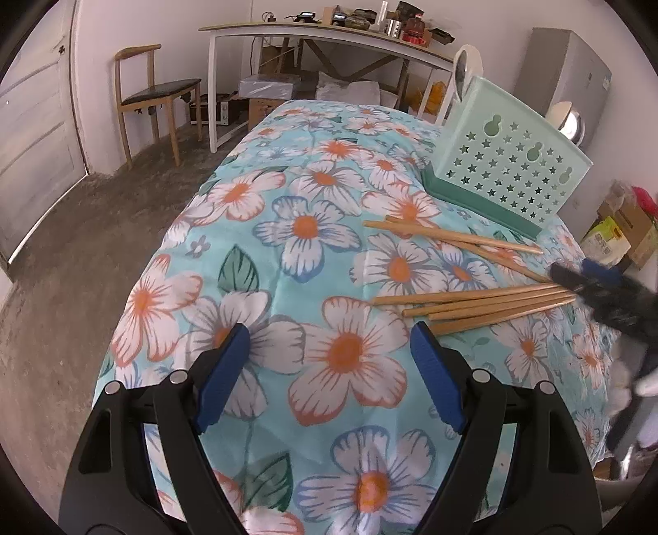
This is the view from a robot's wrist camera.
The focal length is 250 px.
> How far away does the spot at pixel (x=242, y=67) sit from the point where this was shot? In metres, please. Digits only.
1.685
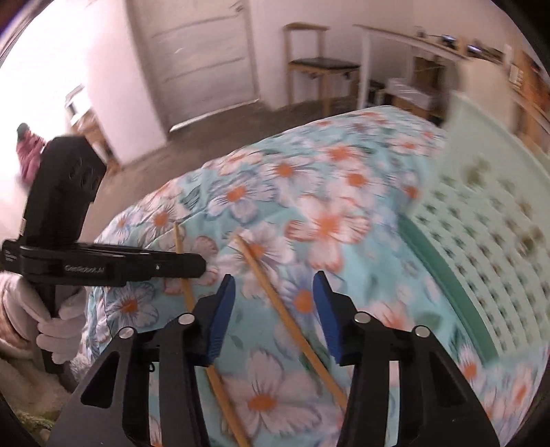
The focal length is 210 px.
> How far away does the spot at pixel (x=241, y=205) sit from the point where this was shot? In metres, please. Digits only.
0.202
